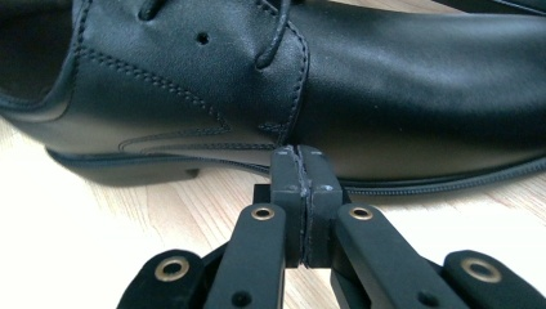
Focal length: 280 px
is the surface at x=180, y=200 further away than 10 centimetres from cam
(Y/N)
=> Y
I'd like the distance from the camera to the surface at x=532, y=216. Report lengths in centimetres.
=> The depth is 12.0 centimetres.
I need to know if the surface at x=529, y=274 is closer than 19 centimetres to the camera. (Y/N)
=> Y
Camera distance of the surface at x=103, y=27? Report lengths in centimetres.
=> It's 8.6 centimetres away.
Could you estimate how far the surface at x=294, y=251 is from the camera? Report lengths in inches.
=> 3.1 inches, roughly.
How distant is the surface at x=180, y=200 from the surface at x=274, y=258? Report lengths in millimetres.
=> 123 millimetres
